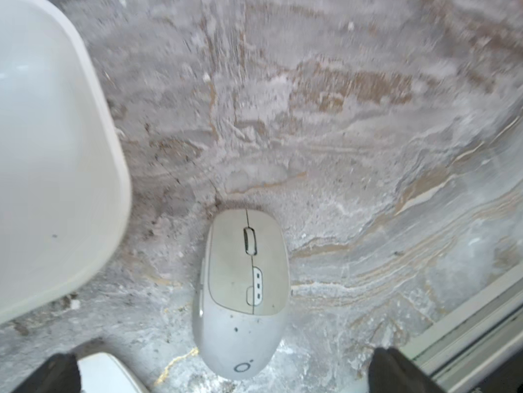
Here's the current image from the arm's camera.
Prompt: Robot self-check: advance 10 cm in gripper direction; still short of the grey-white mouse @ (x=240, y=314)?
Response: No.

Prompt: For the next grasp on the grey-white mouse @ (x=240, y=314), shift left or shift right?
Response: Right.

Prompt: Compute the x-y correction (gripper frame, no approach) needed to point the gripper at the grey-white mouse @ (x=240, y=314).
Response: 1.0 cm to the right, 7.9 cm down.

